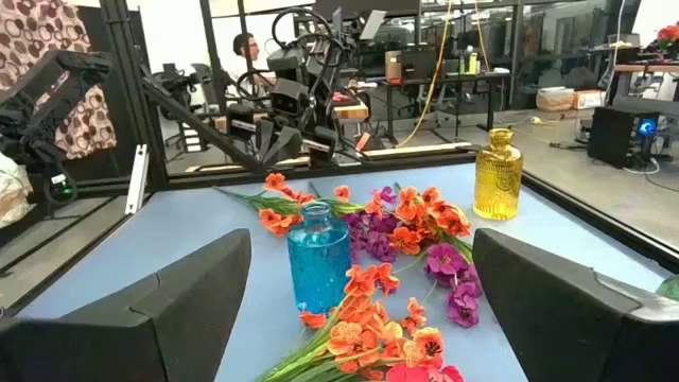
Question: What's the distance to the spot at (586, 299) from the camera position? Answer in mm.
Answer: about 65 millimetres

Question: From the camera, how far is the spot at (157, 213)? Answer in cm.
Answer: about 63.5 centimetres

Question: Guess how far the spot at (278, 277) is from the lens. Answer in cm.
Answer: about 41.8 centimetres

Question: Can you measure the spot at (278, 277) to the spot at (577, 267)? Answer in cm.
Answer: about 37.4 centimetres

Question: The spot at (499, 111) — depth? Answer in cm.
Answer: about 528.5 centimetres

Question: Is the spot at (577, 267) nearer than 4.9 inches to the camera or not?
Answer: yes

